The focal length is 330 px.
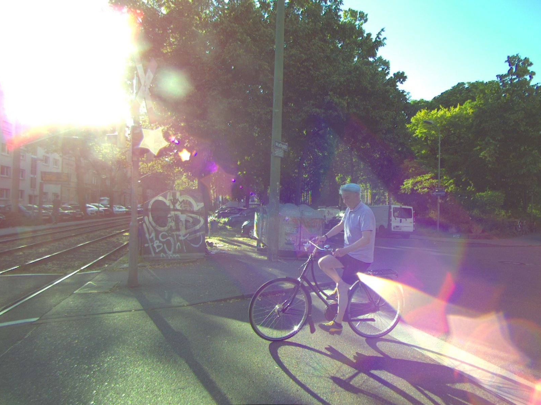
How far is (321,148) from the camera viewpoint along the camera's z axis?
2534 cm

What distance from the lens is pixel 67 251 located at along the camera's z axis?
36.8 feet

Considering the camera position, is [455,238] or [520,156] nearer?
[455,238]

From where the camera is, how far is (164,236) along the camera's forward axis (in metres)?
8.82

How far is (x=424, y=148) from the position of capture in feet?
155

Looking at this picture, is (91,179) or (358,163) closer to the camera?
(358,163)

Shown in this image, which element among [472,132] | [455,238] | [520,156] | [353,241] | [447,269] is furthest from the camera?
[472,132]

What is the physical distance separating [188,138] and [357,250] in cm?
1143

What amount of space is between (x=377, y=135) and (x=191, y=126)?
9258mm

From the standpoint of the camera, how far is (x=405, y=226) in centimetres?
2007

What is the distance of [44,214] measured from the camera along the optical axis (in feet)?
76.5

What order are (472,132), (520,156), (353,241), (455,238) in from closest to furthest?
(353,241) < (455,238) < (520,156) < (472,132)

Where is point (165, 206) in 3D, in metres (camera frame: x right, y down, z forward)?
(-2.79, 0.10, 8.81)

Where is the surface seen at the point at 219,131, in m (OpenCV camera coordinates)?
(-2.05, -2.72, 13.32)

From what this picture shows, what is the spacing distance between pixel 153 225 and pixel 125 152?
3120 mm

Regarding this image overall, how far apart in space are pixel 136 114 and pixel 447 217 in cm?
2124

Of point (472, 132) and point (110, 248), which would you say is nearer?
point (110, 248)

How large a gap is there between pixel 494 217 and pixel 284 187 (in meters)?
42.3

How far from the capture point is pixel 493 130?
26088 millimetres

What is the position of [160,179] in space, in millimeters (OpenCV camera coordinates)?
(-23074, -4729, 69564)

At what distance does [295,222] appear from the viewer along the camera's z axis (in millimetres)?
9730

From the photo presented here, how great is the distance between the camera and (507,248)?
549 inches

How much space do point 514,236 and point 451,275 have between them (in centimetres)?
1734
